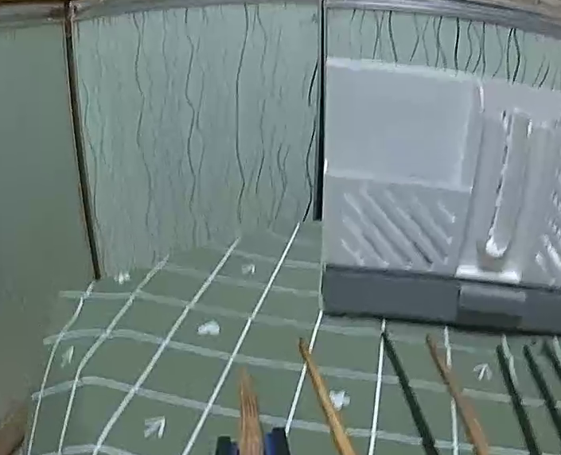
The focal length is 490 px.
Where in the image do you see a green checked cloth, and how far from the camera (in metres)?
(166, 380), 0.286 metres

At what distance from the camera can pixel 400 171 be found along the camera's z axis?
0.338 metres

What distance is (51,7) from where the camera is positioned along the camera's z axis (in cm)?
74.1

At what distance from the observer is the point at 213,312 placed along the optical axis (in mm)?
360

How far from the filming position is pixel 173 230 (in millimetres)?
897

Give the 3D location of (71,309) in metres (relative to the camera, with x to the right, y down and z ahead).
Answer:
(-0.170, 0.062, 0.368)

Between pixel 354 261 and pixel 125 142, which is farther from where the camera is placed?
pixel 125 142

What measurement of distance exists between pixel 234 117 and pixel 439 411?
0.622 metres

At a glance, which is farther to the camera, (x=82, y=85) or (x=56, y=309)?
(x=82, y=85)

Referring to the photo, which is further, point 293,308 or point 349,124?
point 293,308

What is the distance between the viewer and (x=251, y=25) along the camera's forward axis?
0.730 m

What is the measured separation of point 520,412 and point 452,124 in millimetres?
194

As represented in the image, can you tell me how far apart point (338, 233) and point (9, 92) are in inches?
24.34

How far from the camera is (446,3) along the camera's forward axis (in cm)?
65.1

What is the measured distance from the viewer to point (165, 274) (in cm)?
40.8

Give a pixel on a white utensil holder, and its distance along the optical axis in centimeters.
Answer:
(469, 219), 33.5 centimeters

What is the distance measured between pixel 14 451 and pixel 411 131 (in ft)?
2.721

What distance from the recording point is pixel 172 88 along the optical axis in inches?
31.44

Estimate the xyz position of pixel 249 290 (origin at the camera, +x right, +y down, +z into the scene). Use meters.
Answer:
(-0.025, 0.051, 0.395)
